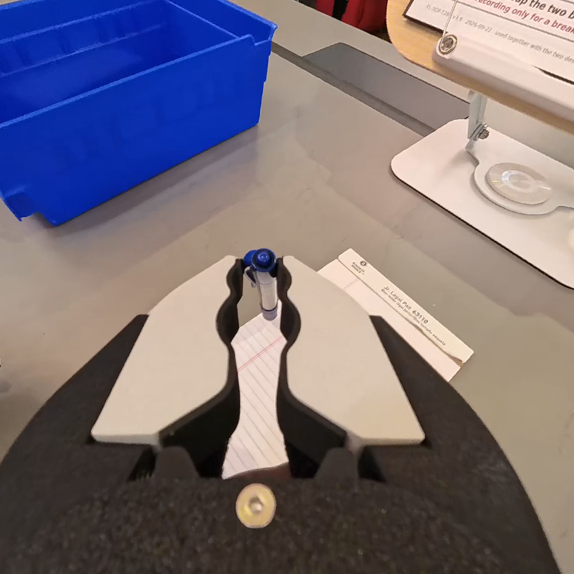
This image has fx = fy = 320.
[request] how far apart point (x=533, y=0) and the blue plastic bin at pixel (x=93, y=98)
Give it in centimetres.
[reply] Just about 31 cm.
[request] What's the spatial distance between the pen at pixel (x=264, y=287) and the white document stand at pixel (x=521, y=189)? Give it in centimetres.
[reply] 34 cm or so.
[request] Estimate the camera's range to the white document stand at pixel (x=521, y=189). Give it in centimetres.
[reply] Maybe 35 cm.
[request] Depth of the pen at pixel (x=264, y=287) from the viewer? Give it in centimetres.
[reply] Close to 15 cm.
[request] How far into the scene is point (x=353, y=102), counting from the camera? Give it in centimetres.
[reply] 44 cm.
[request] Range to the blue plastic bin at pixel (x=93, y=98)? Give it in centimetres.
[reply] It's roughly 23 cm from the lens.
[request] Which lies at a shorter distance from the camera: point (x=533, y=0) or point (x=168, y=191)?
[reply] Point (x=533, y=0) is closer.
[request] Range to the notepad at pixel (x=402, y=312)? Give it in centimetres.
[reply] It's 27 cm away.
